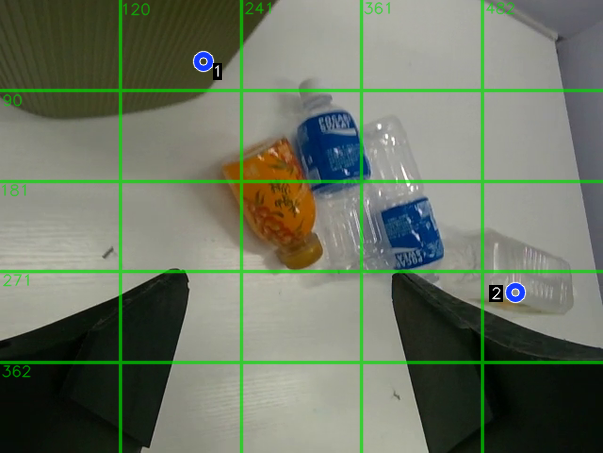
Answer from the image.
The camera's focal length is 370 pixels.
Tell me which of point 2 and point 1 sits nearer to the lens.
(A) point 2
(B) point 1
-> (B) point 1
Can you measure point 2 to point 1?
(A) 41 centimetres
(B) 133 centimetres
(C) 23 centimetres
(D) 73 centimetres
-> (A) 41 centimetres
